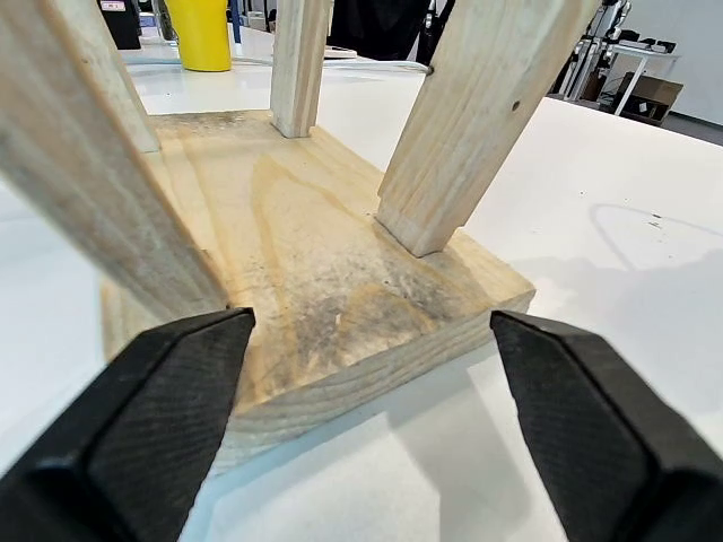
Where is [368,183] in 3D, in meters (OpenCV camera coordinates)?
(0.000, -0.060, 0.184)

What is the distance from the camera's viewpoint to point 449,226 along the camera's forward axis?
0.130 m

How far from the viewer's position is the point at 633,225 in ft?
0.794

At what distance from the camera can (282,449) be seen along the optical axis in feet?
0.325

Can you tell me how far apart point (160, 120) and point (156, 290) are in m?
0.205

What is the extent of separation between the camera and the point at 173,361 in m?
0.063

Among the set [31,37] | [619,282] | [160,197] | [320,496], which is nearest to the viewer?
[31,37]

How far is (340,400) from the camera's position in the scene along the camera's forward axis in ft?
0.330

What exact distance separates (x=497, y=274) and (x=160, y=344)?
0.372ft

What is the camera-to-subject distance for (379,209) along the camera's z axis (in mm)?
150

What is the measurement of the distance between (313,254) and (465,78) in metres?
0.080

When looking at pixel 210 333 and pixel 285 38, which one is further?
pixel 285 38

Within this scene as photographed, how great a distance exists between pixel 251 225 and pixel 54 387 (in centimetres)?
8.5

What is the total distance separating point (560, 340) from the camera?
0.068m

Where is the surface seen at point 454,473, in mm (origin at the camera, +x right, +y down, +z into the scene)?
(26, 53, 101)

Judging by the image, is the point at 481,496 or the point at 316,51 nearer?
the point at 481,496

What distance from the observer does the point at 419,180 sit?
0.131 metres

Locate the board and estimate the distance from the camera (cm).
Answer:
(316, 225), 14.7 cm
